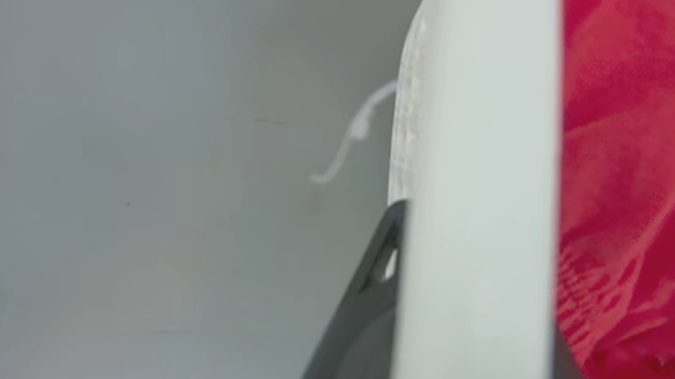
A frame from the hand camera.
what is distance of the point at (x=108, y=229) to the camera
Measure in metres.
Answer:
0.183m
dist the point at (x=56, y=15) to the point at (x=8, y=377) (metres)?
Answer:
0.118m
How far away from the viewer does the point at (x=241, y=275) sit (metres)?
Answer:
0.192m
